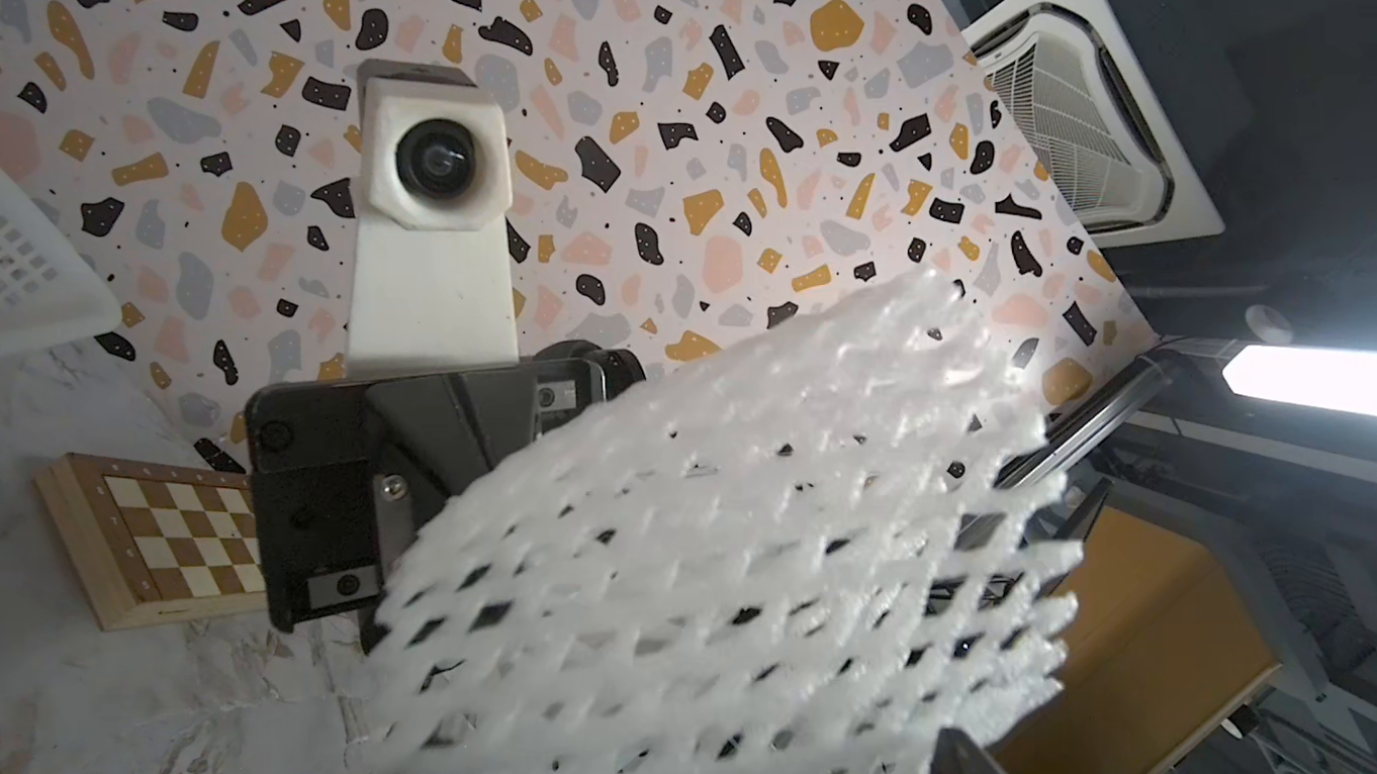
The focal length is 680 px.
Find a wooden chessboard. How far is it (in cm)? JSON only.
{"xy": [161, 537], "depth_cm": 50.0}
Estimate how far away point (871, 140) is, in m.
0.810
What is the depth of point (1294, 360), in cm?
63.9
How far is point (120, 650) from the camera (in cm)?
45.0
